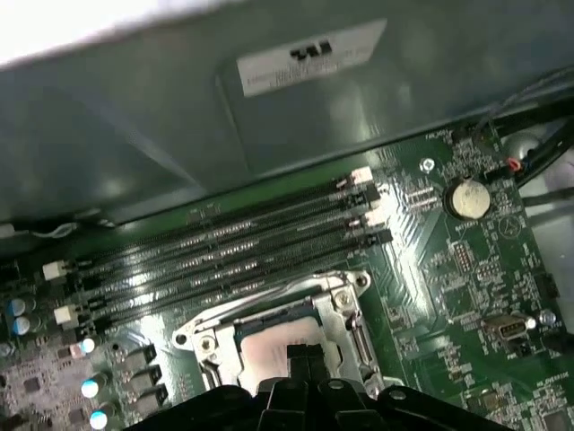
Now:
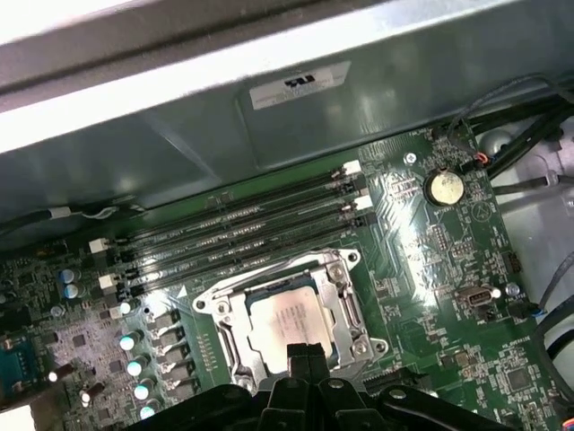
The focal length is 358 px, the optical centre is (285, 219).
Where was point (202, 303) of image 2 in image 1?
[182, 338]
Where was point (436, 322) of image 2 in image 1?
[459, 357]
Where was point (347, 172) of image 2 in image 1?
[356, 181]
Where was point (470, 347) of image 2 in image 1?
[500, 385]
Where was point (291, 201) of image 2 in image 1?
[288, 215]
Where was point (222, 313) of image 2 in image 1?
[207, 350]
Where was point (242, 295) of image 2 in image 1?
[231, 328]
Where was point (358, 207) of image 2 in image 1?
[369, 223]
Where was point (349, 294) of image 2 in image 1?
[358, 326]
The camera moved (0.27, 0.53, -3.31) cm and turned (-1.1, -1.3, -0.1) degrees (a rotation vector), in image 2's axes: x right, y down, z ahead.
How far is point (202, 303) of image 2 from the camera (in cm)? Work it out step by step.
Same point in image 1: (182, 338)
Lens distortion: small
Without the rotation = (182, 338) rotated by (1.1, 1.3, 0.1) degrees = (191, 330)
Shift in y = 330 - 303 = 27 px
Pixels from centre = 330 - 219 = 111 px
Depth = (focal length × move down - pixels from centre × move ahead) / shift = (358 × 0.53 - 111 × (-3.31)) / 27 = (189.74 - (-367.41)) / 27 = 557.15 / 27 = 20.6 cm
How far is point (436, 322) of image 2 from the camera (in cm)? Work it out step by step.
Same point in image 1: (459, 357)
Lens distortion: small
Without the rotation = (459, 357) rotated by (1.1, 1.3, 0.1) degrees = (468, 351)
Shift in x = 468 - 436 = 32 px
Pixels from centre = 468 - 285 = 183 px
Depth = (focal length × move right - pixels from centre × move ahead) / shift = (358 × 0.27 - 183 × (-3.31)) / 32 = (96.66 - (-605.73)) / 32 = 702.39 / 32 = 21.9 cm
